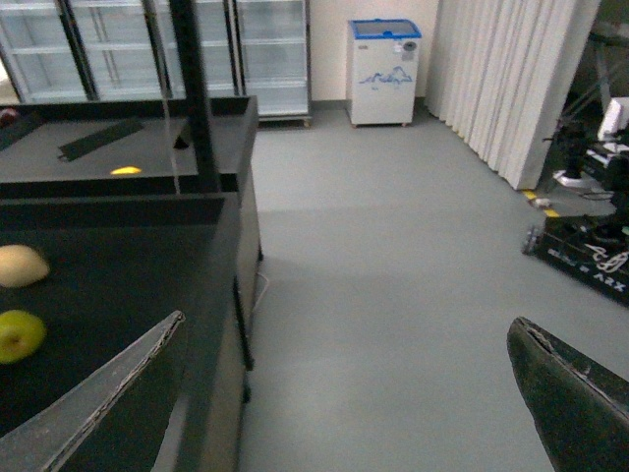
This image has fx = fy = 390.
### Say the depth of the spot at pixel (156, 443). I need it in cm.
8.5

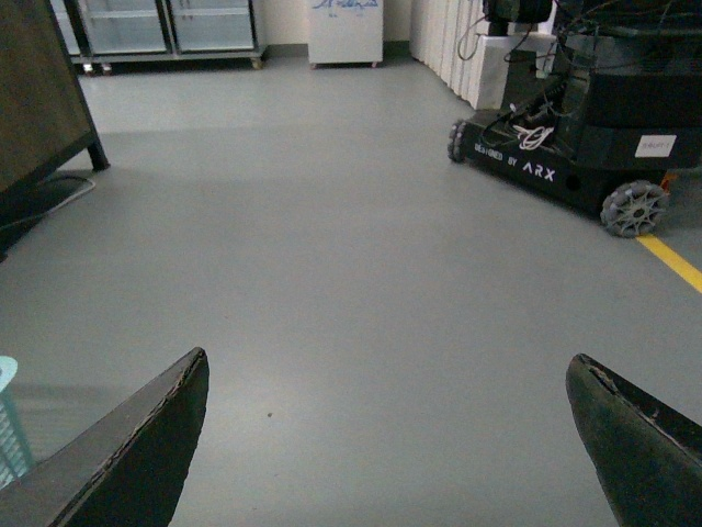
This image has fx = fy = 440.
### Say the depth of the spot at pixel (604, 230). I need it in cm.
127.0

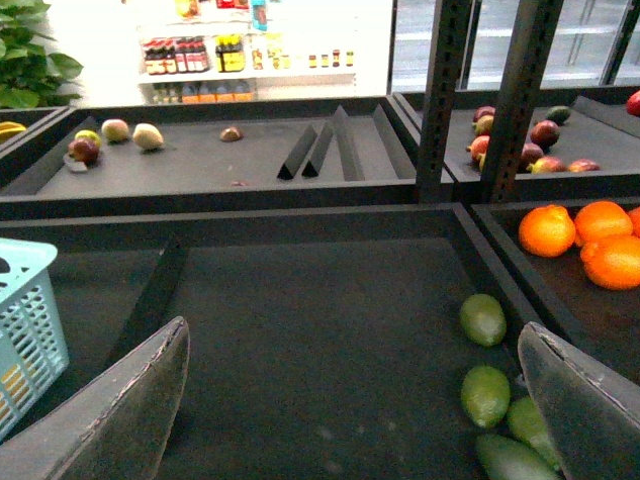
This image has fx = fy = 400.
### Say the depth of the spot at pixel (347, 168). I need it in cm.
111.3

